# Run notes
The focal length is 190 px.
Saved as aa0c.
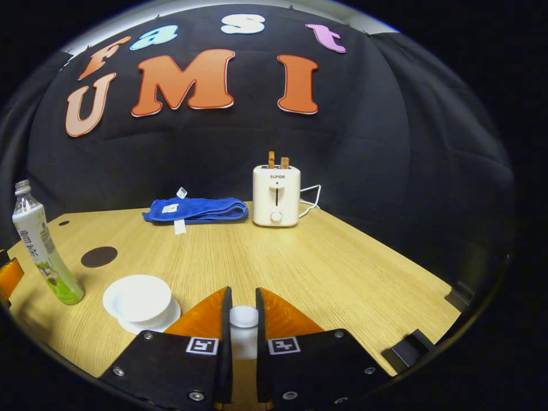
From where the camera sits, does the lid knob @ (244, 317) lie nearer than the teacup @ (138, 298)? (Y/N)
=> Y
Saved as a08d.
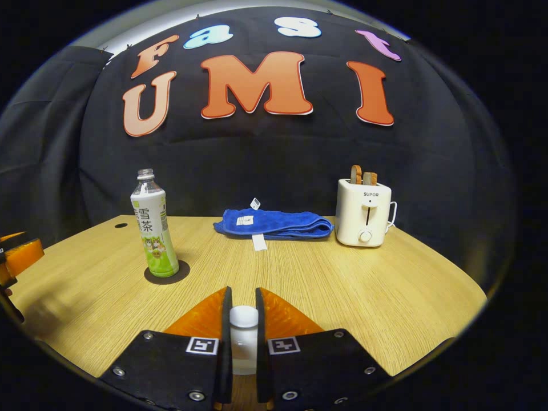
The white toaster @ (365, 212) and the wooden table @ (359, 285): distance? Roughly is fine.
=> about 0.21 metres
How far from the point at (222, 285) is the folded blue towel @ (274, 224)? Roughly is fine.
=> about 0.28 metres
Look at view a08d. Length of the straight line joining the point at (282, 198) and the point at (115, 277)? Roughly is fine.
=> about 0.58 metres
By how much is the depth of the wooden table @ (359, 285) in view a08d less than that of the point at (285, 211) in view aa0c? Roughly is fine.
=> 0.21 metres
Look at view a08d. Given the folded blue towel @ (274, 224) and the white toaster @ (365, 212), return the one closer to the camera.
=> the white toaster
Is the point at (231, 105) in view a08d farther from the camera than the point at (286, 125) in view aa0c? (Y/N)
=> N
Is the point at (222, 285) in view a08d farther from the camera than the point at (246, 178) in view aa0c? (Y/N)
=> N
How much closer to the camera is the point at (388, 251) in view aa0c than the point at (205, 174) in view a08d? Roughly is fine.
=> 0.27 metres
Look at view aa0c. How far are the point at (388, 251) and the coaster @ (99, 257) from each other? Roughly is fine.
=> about 0.67 metres
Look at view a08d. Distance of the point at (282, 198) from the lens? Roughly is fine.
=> about 0.66 metres
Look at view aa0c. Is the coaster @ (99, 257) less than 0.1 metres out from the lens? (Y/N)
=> N
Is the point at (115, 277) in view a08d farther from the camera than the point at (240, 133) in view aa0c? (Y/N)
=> N
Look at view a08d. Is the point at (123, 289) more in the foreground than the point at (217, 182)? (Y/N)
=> Y
